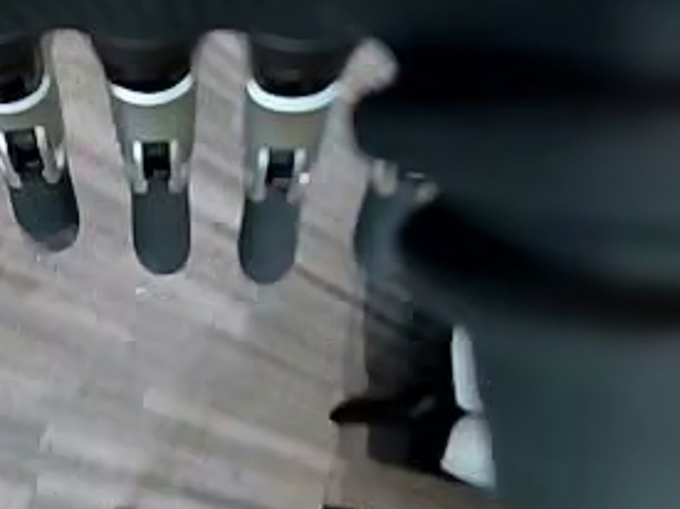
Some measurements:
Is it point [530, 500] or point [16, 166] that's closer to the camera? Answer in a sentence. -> Point [530, 500] is closest.
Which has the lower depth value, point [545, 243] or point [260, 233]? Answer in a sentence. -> Point [545, 243] is closer to the camera.
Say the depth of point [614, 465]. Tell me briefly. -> Approximately 6.7 cm.
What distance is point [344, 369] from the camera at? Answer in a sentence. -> It's roughly 94.1 cm from the lens.
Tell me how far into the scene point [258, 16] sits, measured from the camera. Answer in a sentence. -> The depth is 8.5 cm.
